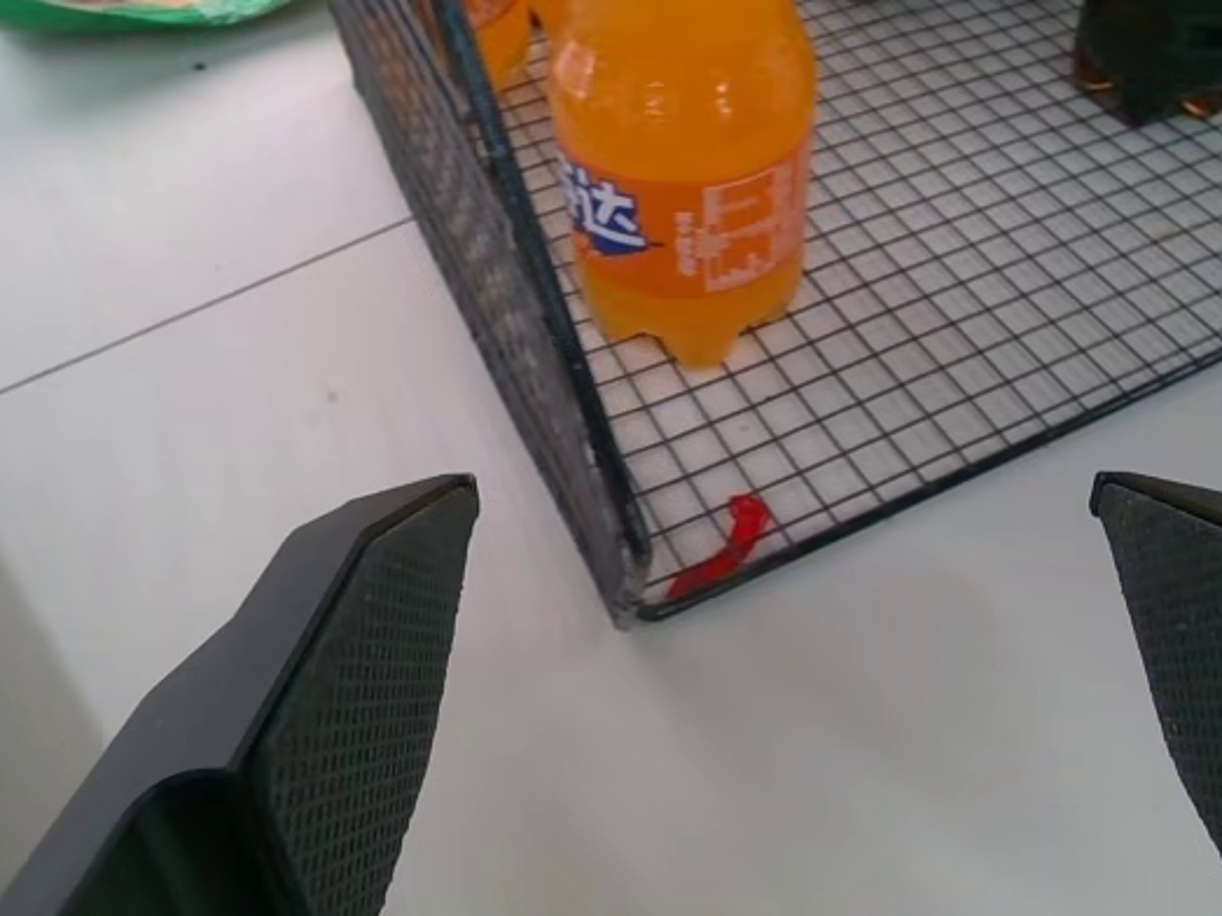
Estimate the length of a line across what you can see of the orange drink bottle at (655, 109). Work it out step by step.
Real size: about 5.6 cm
Endpoints: (552, 109), (811, 109)
Size in the image = 811 - 552 = 259 px
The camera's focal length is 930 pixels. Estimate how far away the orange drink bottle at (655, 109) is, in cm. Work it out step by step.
Distance from the camera = focal length * real size / size in the image = 930 * 5.6 / 259 = 20.1 cm
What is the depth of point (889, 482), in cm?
22.5
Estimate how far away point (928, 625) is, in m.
0.202
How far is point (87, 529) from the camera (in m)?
0.224
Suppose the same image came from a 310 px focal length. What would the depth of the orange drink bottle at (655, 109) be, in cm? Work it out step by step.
Distance from the camera = focal length * real size / size in the image = 310 * 5.6 / 259 = 6.7 cm
